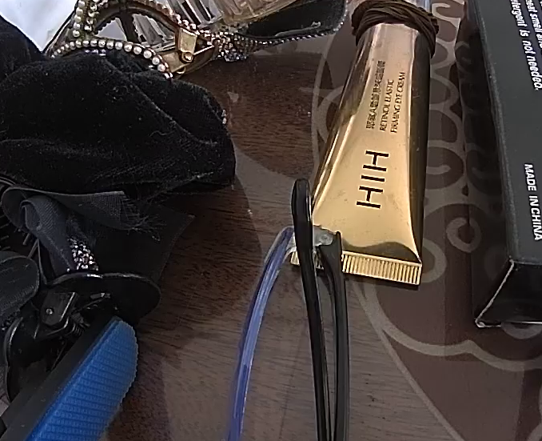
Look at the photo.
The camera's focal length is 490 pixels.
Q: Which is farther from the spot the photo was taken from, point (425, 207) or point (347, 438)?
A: point (425, 207)
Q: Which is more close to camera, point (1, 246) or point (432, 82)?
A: point (1, 246)
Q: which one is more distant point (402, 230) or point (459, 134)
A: point (459, 134)
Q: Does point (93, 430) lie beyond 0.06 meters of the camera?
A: yes
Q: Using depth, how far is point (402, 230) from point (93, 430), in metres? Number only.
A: 0.085
